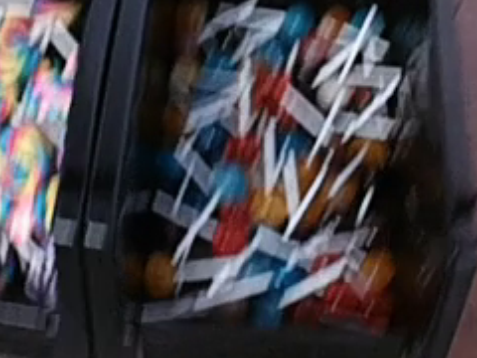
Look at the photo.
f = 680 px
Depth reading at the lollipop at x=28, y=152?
9.8 inches

